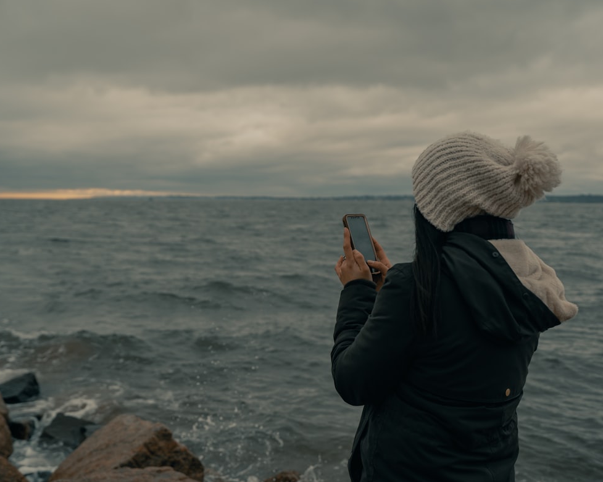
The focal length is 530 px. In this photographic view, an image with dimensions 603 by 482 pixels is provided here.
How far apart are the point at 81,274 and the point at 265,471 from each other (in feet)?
57.0

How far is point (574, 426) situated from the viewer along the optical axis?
749cm

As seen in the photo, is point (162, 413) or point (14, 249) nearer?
point (162, 413)

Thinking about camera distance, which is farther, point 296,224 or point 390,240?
point 296,224

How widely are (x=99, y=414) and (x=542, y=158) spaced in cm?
795

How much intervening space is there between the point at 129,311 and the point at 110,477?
442 inches

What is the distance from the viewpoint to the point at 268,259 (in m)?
26.7

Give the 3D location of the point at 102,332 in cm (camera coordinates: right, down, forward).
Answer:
(-468, 215, 1249)

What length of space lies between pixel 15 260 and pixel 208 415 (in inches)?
867

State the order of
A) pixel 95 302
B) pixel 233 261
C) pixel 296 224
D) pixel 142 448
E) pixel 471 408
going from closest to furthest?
1. pixel 471 408
2. pixel 142 448
3. pixel 95 302
4. pixel 233 261
5. pixel 296 224

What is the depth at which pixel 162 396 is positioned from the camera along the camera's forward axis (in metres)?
8.70

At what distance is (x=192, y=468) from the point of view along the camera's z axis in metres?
5.53

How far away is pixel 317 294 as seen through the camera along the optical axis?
17153 millimetres

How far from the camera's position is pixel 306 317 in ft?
45.6

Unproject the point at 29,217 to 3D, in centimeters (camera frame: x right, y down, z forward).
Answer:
(-3785, -326, 7392)

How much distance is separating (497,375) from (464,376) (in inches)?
4.6

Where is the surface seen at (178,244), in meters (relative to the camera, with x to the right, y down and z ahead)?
(-8.14, 0.21, 35.15)

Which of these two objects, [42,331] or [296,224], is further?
[296,224]

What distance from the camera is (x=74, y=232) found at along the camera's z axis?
45.3 metres

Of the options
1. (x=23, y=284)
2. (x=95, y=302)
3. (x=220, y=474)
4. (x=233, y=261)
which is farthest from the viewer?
(x=233, y=261)

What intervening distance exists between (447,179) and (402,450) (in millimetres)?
888

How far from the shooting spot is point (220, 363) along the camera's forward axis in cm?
1028

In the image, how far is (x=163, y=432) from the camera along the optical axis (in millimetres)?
5429
